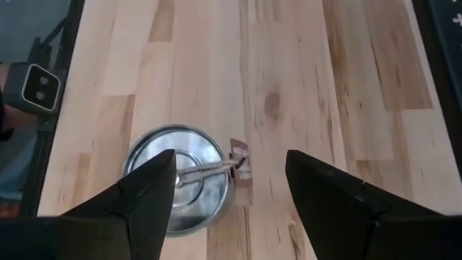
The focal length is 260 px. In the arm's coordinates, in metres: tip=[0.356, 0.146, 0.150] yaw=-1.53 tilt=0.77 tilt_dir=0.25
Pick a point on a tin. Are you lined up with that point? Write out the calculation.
Tin: pixel (203, 198)
Going straight down, the gripper lands at: (254, 193)
Error right in the image ≈ -0.030 m
Error up in the image ≈ -0.011 m
Image right, in the arm's axes = (cos(yaw), sin(yaw)) = (cos(-1.53), sin(-1.53)) = (0.041, -0.999)
Image up, in the arm's axes = (-sin(yaw), cos(yaw)) = (0.999, 0.041)
Move = error right * image right + error up * image up = -0.030 * (0.041, -0.999) + (-0.011) * (0.999, 0.041) = (-0.012, 0.030) m
Target = tip + move = (0.356, 0.146) + (-0.012, 0.030) = (0.344, 0.176) m
Distance to move = sqrt((-0.012)^2 + 0.030^2) = 0.032 m
Lined up (within 0.02 m)? 0.032 >= 0.02, so no
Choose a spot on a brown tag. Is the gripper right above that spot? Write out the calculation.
Brown tag: pixel (239, 146)
Going straight down, the gripper lands at: (254, 193)
Error right in the image ≈ -0.012 m
Error up in the image ≈ 0.047 m
Image right, in the arm's axes = (cos(yaw), sin(yaw)) = (cos(-1.53), sin(-1.53)) = (0.041, -0.999)
Image up, in the arm's axes = (-sin(yaw), cos(yaw)) = (0.999, 0.041)
Move = error right * image right + error up * image up = -0.012 * (0.041, -0.999) + 0.047 * (0.999, 0.041) = (0.046, 0.014) m
Target = tip + move = (0.356, 0.146) + (0.046, 0.014) = (0.402, 0.160) m
Distance to move = sqrt(0.046^2 + 0.014^2) = 0.048 m
Lined up (within 0.02 m)? 0.048 >= 0.02, so no
